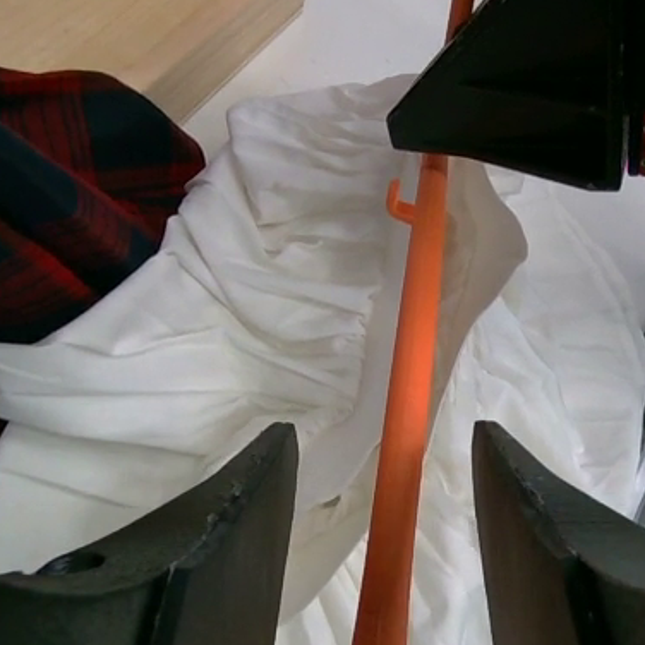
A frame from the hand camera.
**Question:** If a person has spotted the orange bar located at (417, 357), is looking leftward in the picture the right advice for finding the skirt located at (249, 313)?
**Answer:** yes

**Question:** Pulled directly away from the camera, would the orange bar located at (417, 357) lead the way ahead of the skirt located at (249, 313)?
**Answer:** no

**Question:** If a person described the skirt located at (249, 313) as being to the left of the orange bar located at (417, 357) here, did they make an error?
**Answer:** no

**Question:** Suppose we store range-from-camera for the skirt located at (249, 313) and the orange bar located at (417, 357). Which gets the minimum of the two ranges, the orange bar located at (417, 357) or the skirt located at (249, 313)?
**Answer:** the orange bar

